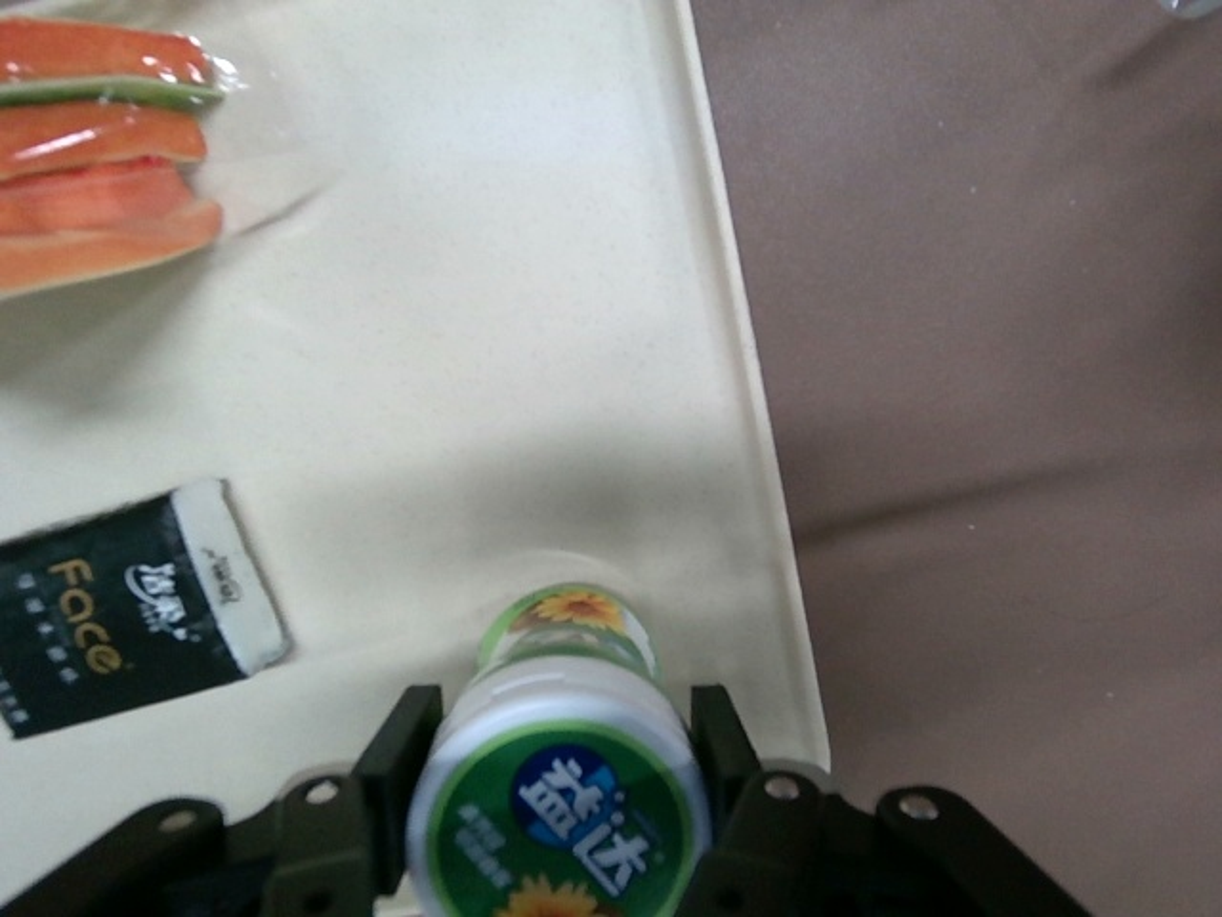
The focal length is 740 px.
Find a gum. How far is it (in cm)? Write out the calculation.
Location: (560, 782)
Endpoints: (430, 748), (692, 748)
Size in pixels = 692 − 430 = 262 px
Real size ≈ 4.4 cm
Depth = focal length × real size ÷ size in pixels = 740 × 4.4 ÷ 262 = 12.4 cm
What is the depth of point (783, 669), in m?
0.212
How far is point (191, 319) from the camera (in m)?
0.201
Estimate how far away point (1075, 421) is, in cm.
19.6
